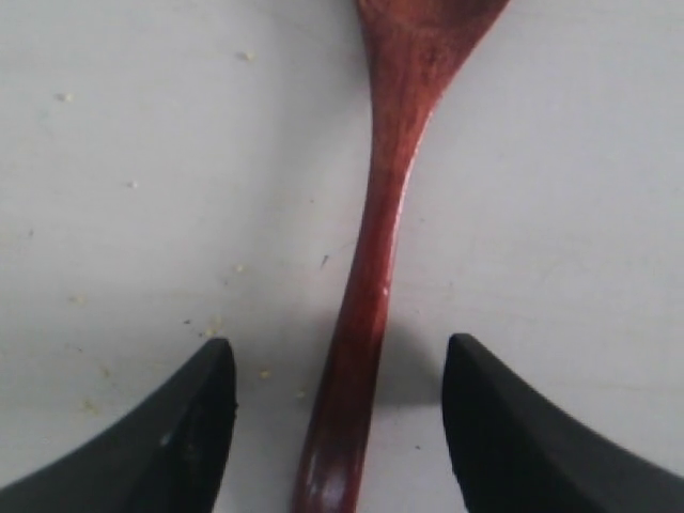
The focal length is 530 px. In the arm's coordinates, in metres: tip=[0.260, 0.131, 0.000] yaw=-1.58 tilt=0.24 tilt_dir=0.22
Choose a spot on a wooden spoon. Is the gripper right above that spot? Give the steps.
Wooden spoon: at (419, 40)
Going straight down, the gripper lands at: (337, 374)
Error right in the picture ≈ 0.015 m
Error up in the picture ≈ 0.073 m
Picture right, in the arm's axes = (cos(yaw), sin(yaw)) = (cos(-1.58), sin(-1.58)) = (-0.009, -1.000)
Picture up, in the arm's axes = (-sin(yaw), cos(yaw)) = (1.000, -0.009)
Move = error right × picture right + error up × picture up = 0.015 × (-0.009, -1.000) + 0.073 × (1.000, -0.009) = (0.073, -0.016) m
New position = tip + move = (0.260, 0.131) + (0.073, -0.016) = (0.333, 0.115) m
Distance to move = √(0.073² + (-0.016)²) = 0.075 m
Lined up (within 0.02 m)? 0.075 ≥ 0.02, so no
